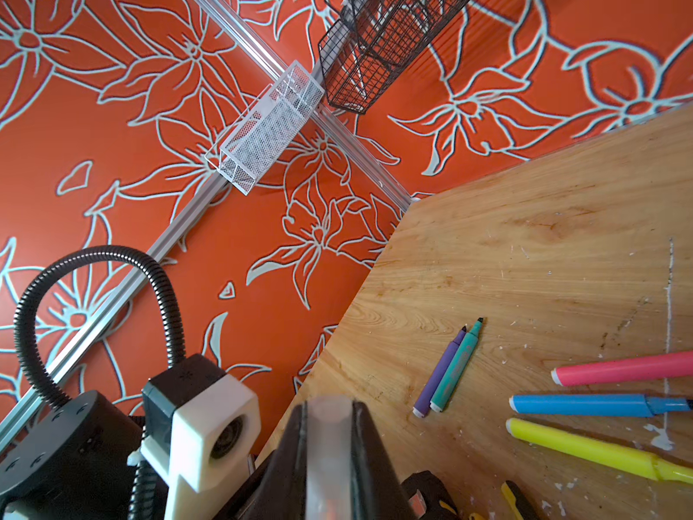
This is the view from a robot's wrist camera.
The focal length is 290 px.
**Out of the spot at column 554, row 344 and the spot at column 56, row 493, which is closer in? Use a full sentence.**
When the spot at column 554, row 344 and the spot at column 56, row 493 are compared by distance to the camera, the closer is the spot at column 56, row 493.

**closest to cam between the spot at column 328, row 263 and the spot at column 194, row 164? Use a full sentence.**
The nearer to the camera, of the spot at column 328, row 263 and the spot at column 194, row 164, is the spot at column 194, row 164.

**Estimate the distance between the camera and the spot at column 511, row 266. Use a full sentence.**
In this image, the depth of the spot at column 511, row 266 is roughly 415 mm.

**Judging from the image, how far is the spot at column 16, row 66 from the spot at column 194, row 164? Reply in plain English.**
Straight-line distance, the spot at column 16, row 66 to the spot at column 194, row 164: 349 mm.

**Depth-wise, the spot at column 16, row 66 or the spot at column 160, row 396: which comes first? Use a full sentence.**
Out of the spot at column 16, row 66 and the spot at column 160, row 396, closest to the camera is the spot at column 160, row 396.

**What's the 3D distance the spot at column 56, row 493 to the spot at column 511, row 266? Use a full sentence.**
The distance of the spot at column 56, row 493 from the spot at column 511, row 266 is about 477 mm.

**Between the spot at column 554, row 344 and the spot at column 328, row 263, how far is it? Use a full sentence.**
The segment joining the spot at column 328, row 263 and the spot at column 554, row 344 has a length of 540 mm.

